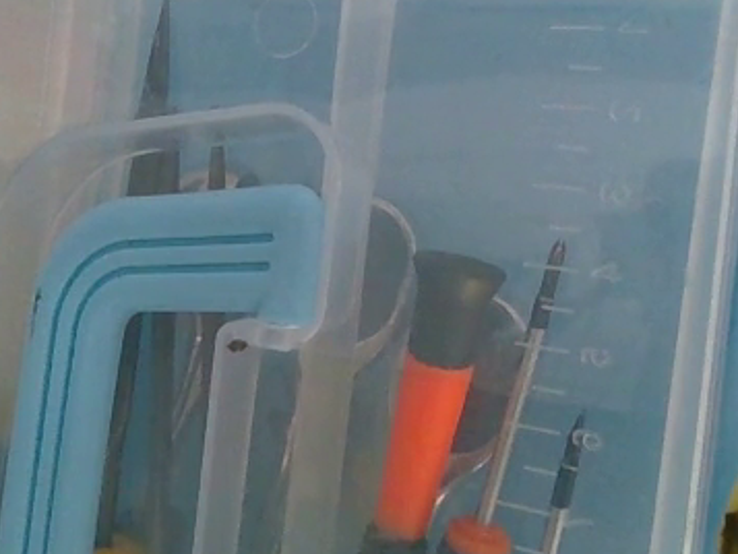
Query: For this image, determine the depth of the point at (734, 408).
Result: Somewhere near 128 millimeters.
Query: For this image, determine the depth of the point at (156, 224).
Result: Somewhere near 126 millimeters.
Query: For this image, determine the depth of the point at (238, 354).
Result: Somewhere near 121 millimeters.
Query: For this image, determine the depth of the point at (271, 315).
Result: Somewhere near 118 millimeters.
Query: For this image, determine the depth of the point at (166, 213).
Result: Somewhere near 126 millimeters.
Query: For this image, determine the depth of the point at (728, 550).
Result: Somewhere near 103 millimeters.
